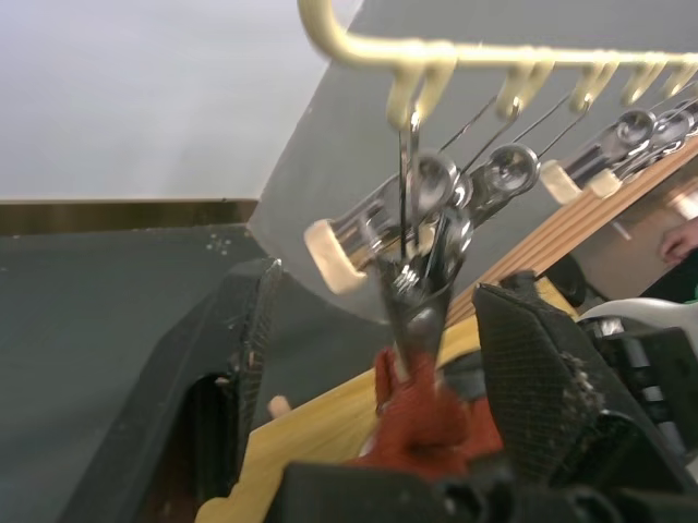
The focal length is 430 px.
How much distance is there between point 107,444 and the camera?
54mm

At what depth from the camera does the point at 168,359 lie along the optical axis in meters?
0.065

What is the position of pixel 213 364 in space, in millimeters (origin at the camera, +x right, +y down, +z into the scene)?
(-20, 15, 63)

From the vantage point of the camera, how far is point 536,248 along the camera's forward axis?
2.078 ft

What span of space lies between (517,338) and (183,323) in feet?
0.202

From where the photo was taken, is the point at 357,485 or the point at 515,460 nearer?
the point at 357,485

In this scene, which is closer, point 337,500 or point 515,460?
point 337,500

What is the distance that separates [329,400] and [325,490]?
295 mm

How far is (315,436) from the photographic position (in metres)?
0.304

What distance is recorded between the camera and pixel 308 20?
0.098 meters

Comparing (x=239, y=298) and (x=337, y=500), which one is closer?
(x=337, y=500)

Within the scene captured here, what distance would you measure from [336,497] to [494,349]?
58 millimetres

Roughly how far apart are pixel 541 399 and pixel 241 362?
50 mm

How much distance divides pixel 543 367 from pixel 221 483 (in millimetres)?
57

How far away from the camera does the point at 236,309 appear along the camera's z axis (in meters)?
0.074

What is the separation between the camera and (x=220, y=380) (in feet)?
0.205

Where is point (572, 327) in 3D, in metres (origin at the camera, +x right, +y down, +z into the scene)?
(0.041, 0.012, 0.079)

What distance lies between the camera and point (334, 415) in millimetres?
321

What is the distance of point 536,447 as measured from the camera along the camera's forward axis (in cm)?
7.1

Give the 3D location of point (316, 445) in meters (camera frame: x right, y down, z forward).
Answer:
(-0.023, 0.127, 0.299)
